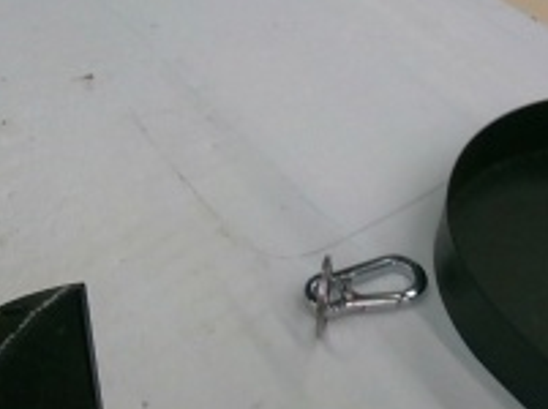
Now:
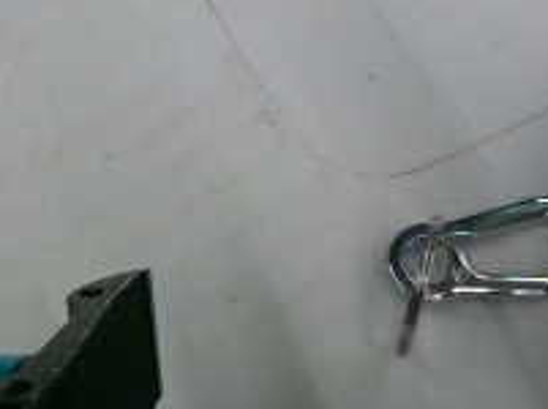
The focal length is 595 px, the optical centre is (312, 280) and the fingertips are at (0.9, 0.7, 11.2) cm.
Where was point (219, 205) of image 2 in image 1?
[197, 280]
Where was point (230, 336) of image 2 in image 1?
[212, 350]
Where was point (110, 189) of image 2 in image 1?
[125, 277]
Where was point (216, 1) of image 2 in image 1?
[186, 176]
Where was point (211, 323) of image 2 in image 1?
[199, 344]
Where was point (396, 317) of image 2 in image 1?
[313, 325]
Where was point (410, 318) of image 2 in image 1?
[321, 324]
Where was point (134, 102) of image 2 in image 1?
[138, 230]
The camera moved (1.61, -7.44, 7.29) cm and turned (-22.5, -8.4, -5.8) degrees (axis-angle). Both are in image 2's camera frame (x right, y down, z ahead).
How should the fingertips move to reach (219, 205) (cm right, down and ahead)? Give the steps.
Same point in image 1: (197, 280)
Lens distortion: small
With the camera's turn undone = (197, 280) rotated by (22.5, 8.4, 5.8) degrees = (294, 27)
Parallax in y = 27 − 205 = -178 px
Pixels from centre = 27 − 280 = -253 px
Depth = (focal length × move down − pixels from centre × move ahead) / parallax = (595 × (-7.44) − (-253) × 7.29) / (-178) = (-4426.8 − (-1844.37)) / (-178) = -2582.43 / (-178) = 14.5 cm
Right of the camera = (x − centre x) × depth / focal length = (219 − 312) × 14.5 / 595 = -2.3 cm
Down from the camera = (y − centre y) × depth / focal length = (205 − 280) × 14.5 / 595 = -1.8 cm
From the fingertips = (right, down, depth) − fingertips = (-2.3, -1.8, 14.5) − (0.9, 0.7, 11.2) = (-3.2, -2.5, 3.3) cm
Would the fingertips close on that exact spot? no
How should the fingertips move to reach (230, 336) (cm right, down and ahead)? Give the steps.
Same point in image 1: (212, 350)
Lens distortion: small
With the camera's turn undone = (212, 350) rotated by (22.5, 8.4, 5.8) degrees = (305, 106)
Parallax in y = 106 − 336 = -230 px
Pixels from centre = 106 − 280 = -174 px
Depth = (focal length × move down − pixels from centre × move ahead) / parallax = (595 × (-7.44) − (-174) × 7.29) / (-230) = (-4426.8 − (-1268.46)) / (-230) = -3158.34 / (-230) = 13.7 cm
Right of the camera = (x − centre x) × depth / focal length = (230 − 312) × 13.7 / 595 = -1.9 cm
Down from the camera = (y − centre y) × depth / focal length = (336 − 280) × 13.7 / 595 = 1.3 cm
From the fingertips = (right, down, depth) − fingertips = (-1.9, 1.3, 13.7) − (0.9, 0.7, 11.2) = (-2.8, 0.6, 2.5) cm
Would the fingertips close on that exact spot? no
